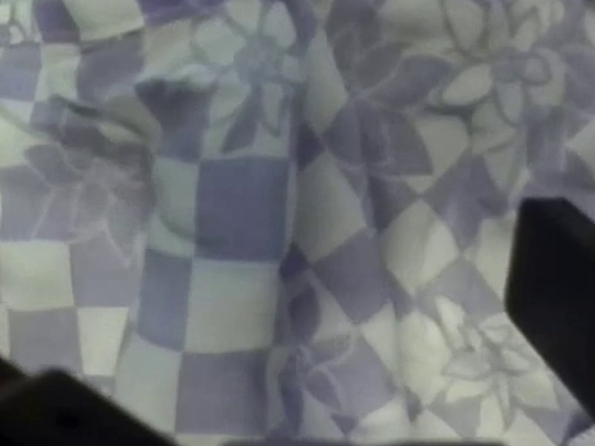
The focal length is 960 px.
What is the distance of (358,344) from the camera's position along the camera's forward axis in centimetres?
18.6

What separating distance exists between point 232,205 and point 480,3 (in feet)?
0.197

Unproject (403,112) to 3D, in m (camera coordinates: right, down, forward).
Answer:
(0.018, -0.020, 0.178)

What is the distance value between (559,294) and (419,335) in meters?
0.046

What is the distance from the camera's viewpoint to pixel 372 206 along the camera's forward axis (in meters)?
0.183

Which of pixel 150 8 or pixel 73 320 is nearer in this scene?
pixel 150 8

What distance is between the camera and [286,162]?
6.02 inches

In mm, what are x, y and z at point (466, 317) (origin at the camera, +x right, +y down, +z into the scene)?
(30, 17, 194)

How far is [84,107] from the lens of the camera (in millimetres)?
163

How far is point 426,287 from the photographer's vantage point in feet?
0.625

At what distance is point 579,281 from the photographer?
0.146 metres

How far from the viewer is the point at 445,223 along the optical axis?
0.187 m

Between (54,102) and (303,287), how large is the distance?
56 mm

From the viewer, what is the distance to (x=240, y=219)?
0.152m

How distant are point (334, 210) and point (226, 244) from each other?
0.030 m

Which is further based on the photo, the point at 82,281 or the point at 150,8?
the point at 82,281

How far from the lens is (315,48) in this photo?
168 mm

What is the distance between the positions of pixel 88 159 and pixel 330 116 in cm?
4.4

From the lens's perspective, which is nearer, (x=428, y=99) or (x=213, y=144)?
(x=213, y=144)

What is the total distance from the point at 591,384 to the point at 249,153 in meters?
0.056

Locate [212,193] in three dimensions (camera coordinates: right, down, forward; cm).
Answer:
(-1.3, -0.5, 15.2)
